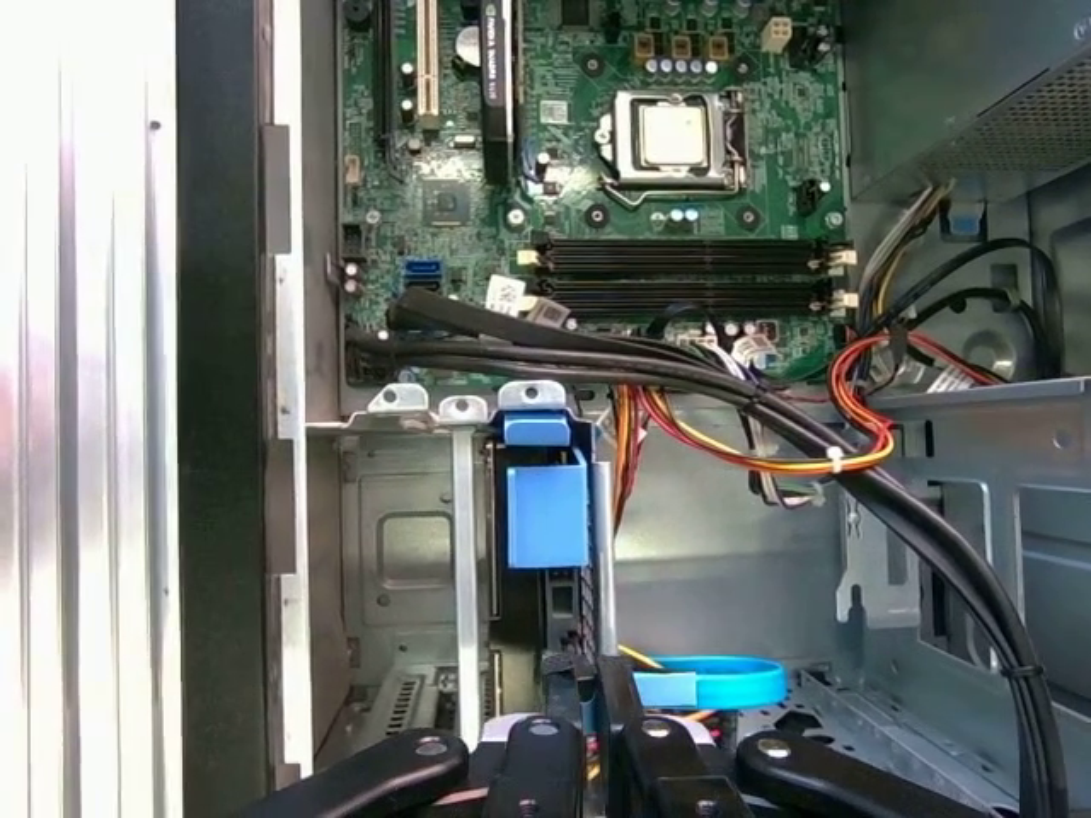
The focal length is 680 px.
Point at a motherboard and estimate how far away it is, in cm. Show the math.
Location: (588, 166)
Edges: (341, 189), (841, 189)
Span in pixels = 841 - 341 = 500 px
Actual span ~ 24.3 cm
Depth = focal length * actual span / span in pixels = 680 * 24.3 / 500 = 33.0 cm
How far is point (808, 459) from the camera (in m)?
0.241
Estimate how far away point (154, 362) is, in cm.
32.1
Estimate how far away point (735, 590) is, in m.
0.337
